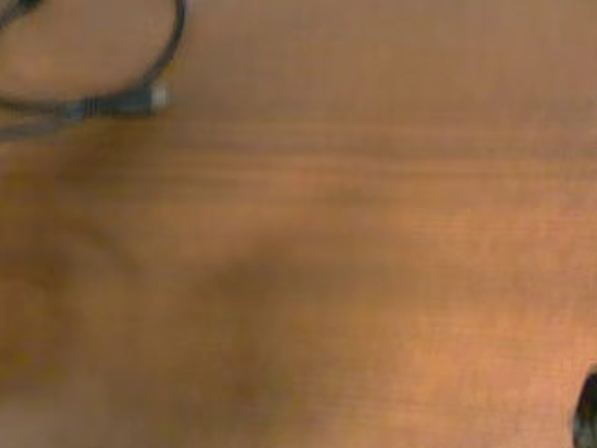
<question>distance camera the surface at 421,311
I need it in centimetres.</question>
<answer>Maybe 24.2 centimetres.</answer>
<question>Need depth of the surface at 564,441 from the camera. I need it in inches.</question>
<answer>Looks like 8.4 inches.</answer>
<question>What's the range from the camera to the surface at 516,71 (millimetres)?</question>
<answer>Maybe 290 millimetres.</answer>
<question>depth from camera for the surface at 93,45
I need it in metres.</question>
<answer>The depth is 0.352 metres.</answer>
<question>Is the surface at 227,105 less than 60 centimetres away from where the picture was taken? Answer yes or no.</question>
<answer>Yes.</answer>
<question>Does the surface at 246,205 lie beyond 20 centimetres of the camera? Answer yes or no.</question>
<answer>Yes.</answer>
